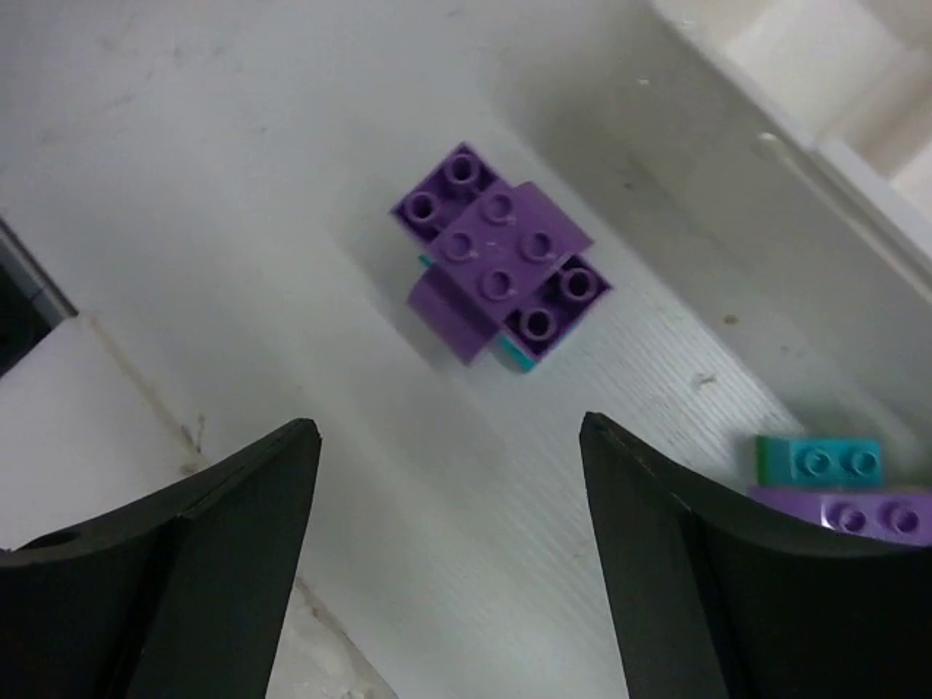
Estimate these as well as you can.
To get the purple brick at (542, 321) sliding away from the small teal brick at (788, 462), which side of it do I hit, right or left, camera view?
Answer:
right
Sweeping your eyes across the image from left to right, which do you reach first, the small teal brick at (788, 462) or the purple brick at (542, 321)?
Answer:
the purple brick
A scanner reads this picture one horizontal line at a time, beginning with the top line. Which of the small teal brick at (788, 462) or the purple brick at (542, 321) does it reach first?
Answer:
the purple brick
